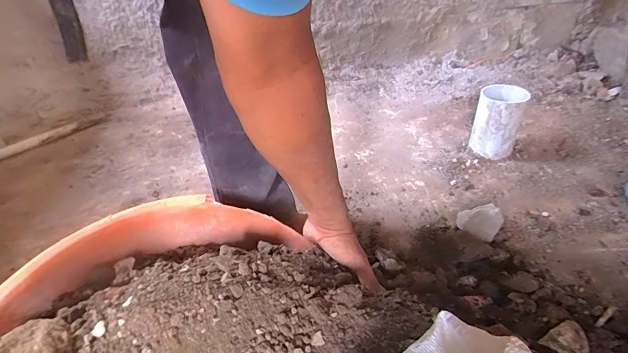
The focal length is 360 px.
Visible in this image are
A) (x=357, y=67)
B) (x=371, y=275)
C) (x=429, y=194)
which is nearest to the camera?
(x=371, y=275)

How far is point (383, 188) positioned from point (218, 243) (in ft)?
1.18

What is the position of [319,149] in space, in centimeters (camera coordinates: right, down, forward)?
(0.6, -3.0, 40.2)

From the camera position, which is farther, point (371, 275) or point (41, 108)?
point (41, 108)

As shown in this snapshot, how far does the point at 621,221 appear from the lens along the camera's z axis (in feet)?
1.85

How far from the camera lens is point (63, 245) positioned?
0.44 meters

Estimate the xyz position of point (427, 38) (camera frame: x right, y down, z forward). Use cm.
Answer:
(34.5, -42.0, 109.9)

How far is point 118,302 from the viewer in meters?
0.41

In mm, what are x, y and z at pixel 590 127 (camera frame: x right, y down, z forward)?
(559, -98, 731)

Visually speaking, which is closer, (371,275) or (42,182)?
(371,275)

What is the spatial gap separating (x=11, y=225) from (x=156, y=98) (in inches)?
21.71

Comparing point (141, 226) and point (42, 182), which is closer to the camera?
point (141, 226)

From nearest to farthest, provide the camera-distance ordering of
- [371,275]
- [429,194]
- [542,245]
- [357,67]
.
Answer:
[371,275], [542,245], [429,194], [357,67]

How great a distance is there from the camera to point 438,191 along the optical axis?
72.0 centimetres

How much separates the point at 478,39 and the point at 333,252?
894mm

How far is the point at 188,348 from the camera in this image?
358 millimetres

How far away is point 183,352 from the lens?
35.7 cm

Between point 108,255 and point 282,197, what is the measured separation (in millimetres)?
280

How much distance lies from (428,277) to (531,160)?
37.4 cm

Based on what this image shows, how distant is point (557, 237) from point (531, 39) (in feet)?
2.26

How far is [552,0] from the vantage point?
935 mm

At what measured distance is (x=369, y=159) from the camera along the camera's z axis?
83.9cm

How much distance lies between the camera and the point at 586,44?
36.32 inches
